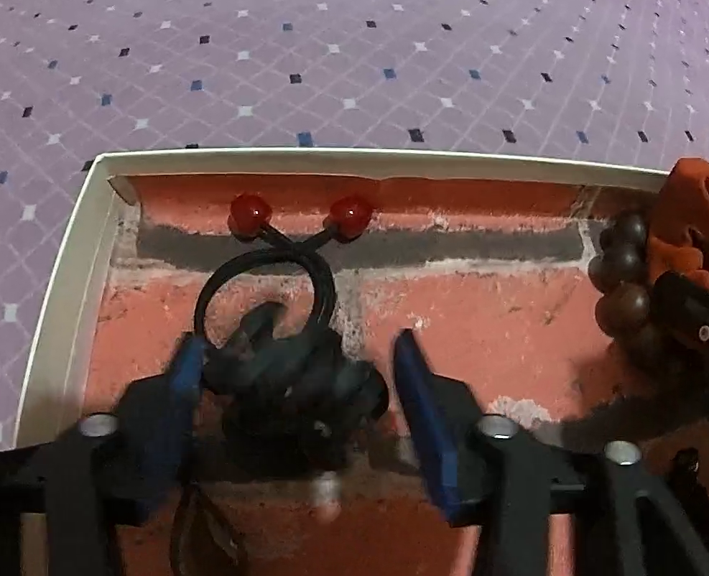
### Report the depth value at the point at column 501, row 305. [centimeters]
Looks like 16.7cm.

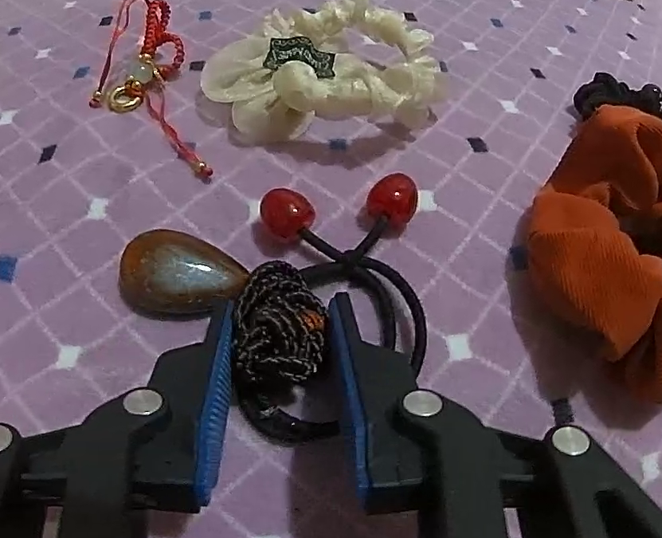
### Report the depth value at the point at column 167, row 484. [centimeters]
Looks like 6.4cm.

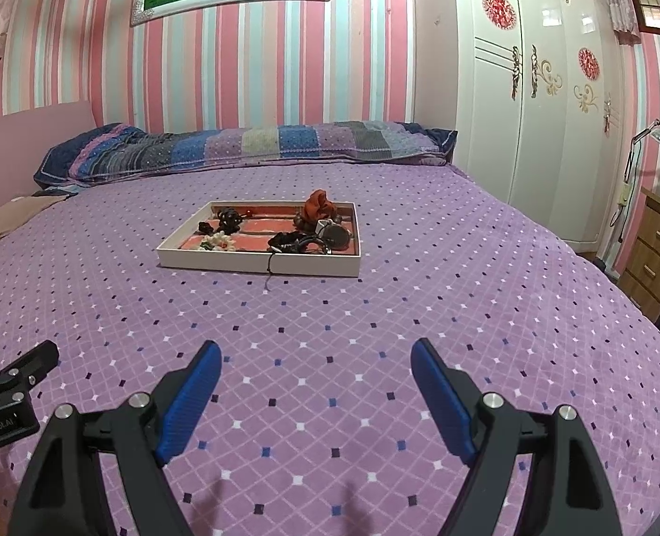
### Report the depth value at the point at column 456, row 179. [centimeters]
Looks like 102.7cm.

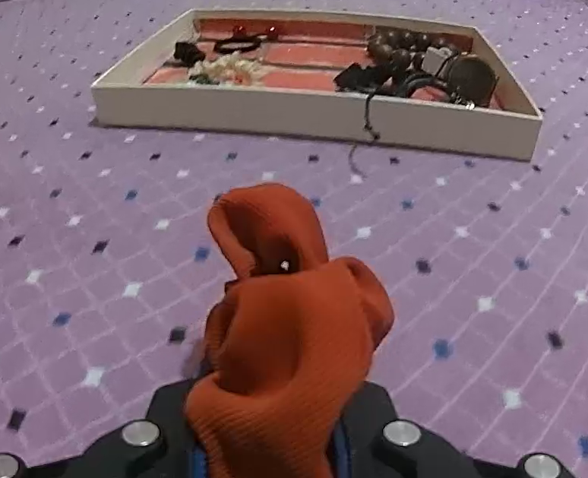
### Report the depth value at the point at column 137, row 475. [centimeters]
Looks like 6.9cm.

